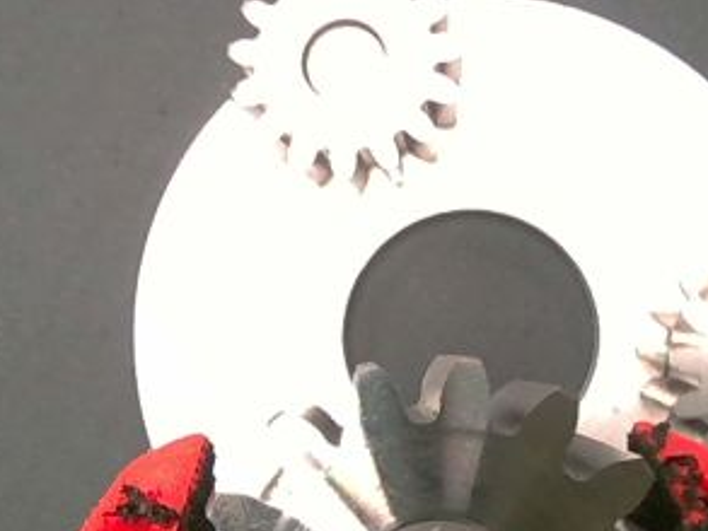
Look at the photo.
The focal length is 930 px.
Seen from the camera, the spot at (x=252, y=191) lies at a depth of 19 cm.
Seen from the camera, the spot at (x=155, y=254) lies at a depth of 19 cm.
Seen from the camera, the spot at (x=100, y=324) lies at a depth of 20 cm.
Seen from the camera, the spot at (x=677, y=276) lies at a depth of 18 cm.
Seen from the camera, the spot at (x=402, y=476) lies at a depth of 8 cm.
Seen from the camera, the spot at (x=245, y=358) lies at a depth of 19 cm.
